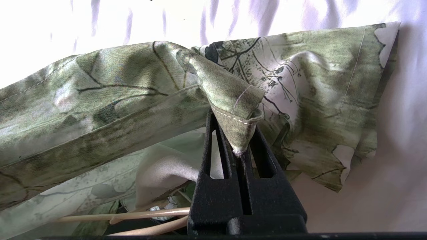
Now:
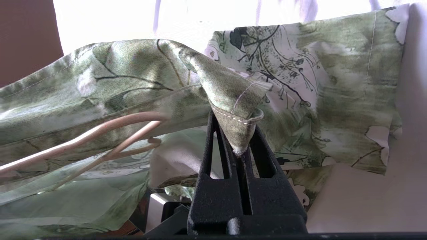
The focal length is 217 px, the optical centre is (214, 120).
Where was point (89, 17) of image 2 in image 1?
out of view
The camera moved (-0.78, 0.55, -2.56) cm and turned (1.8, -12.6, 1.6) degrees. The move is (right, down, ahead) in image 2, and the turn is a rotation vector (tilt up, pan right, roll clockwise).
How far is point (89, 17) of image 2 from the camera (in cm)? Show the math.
In image 1: out of view, so can't triangulate
Depth ~ 48.1 cm
